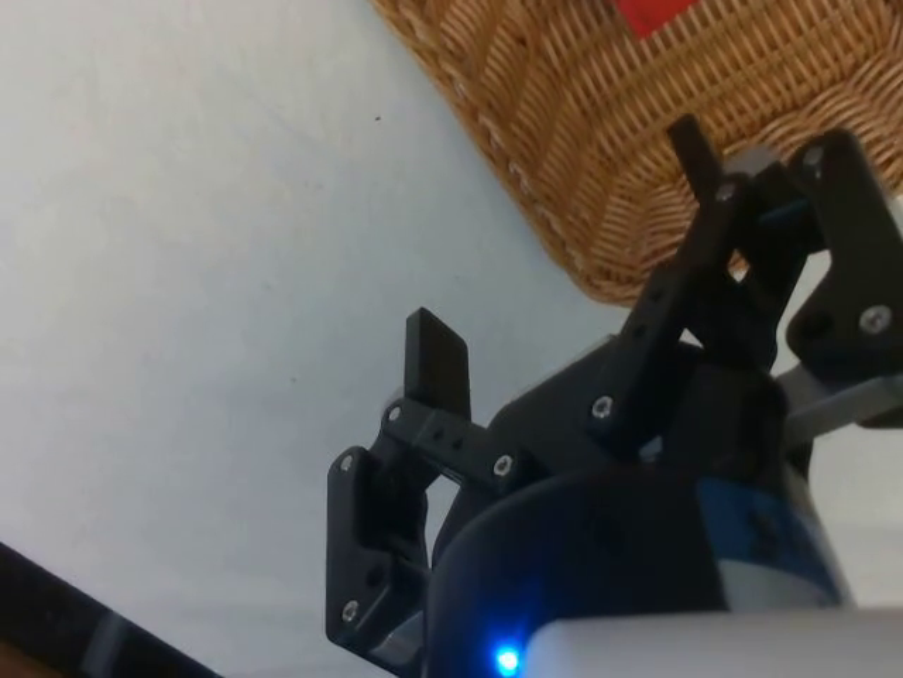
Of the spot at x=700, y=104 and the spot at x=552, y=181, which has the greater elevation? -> the spot at x=552, y=181
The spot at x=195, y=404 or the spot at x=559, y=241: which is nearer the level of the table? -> the spot at x=195, y=404
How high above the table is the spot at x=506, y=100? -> roughly 5 cm
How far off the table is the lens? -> roughly 38 cm
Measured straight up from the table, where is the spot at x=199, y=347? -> roughly 0 cm
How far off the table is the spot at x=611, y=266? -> roughly 5 cm
